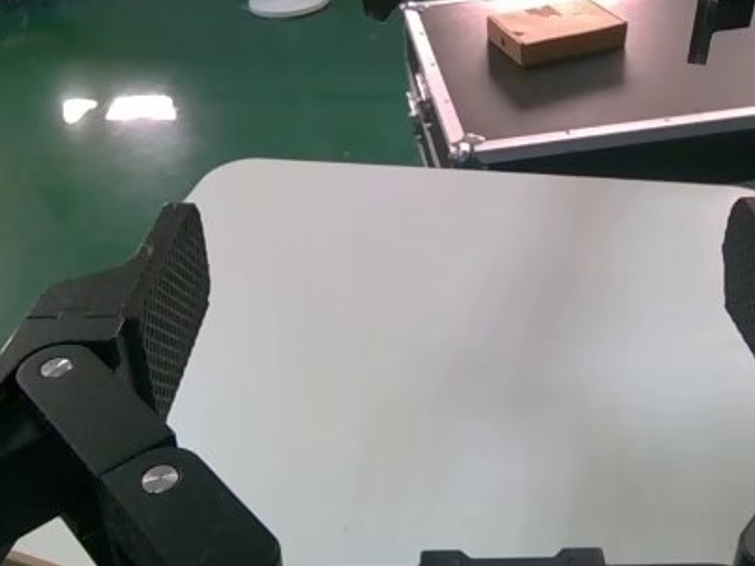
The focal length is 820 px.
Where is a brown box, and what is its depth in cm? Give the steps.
Location: (572, 29)
Edge pixels: (492, 44), (625, 20)
Size in the image = √((625 - 492)² + (44 - 20)²) = 135 px
Actual size ≈ 26.7 cm
Depth = focal length × actual size / size in the image = 820 × 26.7 / 135 = 162.2 cm
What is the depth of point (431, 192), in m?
0.83
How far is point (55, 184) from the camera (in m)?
2.20
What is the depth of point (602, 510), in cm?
51.4
